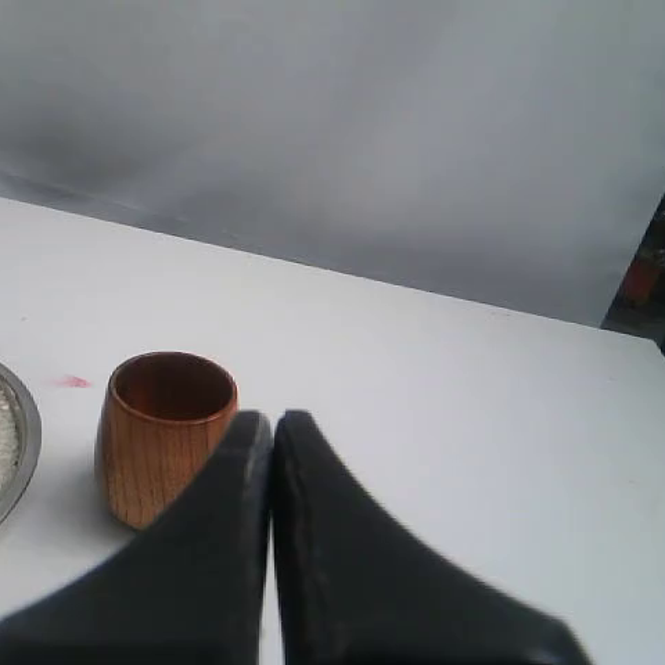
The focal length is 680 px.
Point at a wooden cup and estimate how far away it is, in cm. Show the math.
Position in the image: (144, 452)
Endpoints: (107, 498), (199, 356)
Size in pixels = √((199 − 107)² + (498 − 356)²) = 169 px
Real size ≈ 8.8 cm
Depth = focal length × real size / size in pixels = 680 × 8.8 / 169 = 35.4 cm
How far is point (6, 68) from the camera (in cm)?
83.5
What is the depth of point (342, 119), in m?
0.770
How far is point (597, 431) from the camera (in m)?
0.533
